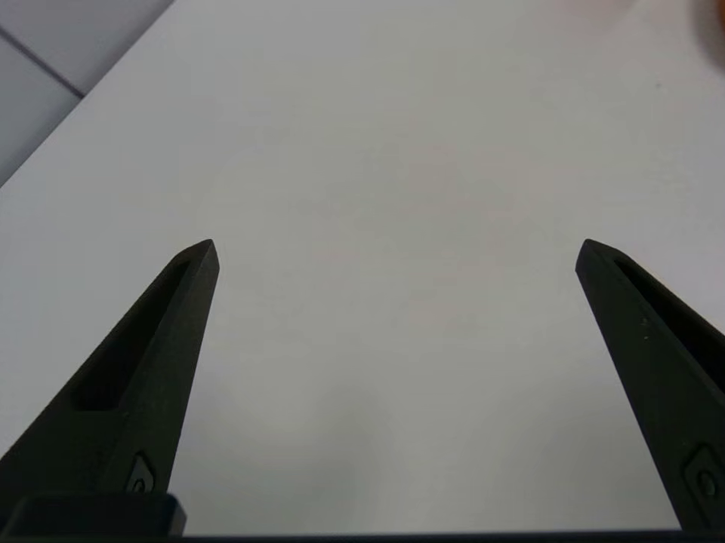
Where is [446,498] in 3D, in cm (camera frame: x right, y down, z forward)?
(5.0, 13.5, 28.6)

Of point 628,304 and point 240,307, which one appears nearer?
point 628,304

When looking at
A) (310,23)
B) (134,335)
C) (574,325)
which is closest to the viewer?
(134,335)

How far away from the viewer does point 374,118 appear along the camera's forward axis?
1.195ft

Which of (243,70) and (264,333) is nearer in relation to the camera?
(264,333)

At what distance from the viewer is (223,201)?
373 millimetres

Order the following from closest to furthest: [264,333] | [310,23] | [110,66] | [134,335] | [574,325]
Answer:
[134,335] → [574,325] → [264,333] → [310,23] → [110,66]

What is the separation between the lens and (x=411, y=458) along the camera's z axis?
0.971 ft

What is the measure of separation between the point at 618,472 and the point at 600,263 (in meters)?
0.216

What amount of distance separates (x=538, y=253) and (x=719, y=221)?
0.349 ft

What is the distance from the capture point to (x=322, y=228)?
350 mm

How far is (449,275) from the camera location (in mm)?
321

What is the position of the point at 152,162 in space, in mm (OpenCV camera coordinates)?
(-171, -89, 398)

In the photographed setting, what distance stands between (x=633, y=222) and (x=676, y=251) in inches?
1.18

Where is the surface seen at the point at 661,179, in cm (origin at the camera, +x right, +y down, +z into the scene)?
(18.9, -5.8, 30.4)

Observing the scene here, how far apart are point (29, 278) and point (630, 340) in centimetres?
44.0

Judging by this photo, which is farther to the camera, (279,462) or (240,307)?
(240,307)

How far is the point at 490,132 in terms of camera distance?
0.341 metres

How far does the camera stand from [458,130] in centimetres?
34.7

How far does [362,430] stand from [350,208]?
15.2 centimetres

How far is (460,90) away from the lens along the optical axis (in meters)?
0.356

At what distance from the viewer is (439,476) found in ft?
0.951

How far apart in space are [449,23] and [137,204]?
0.925 feet
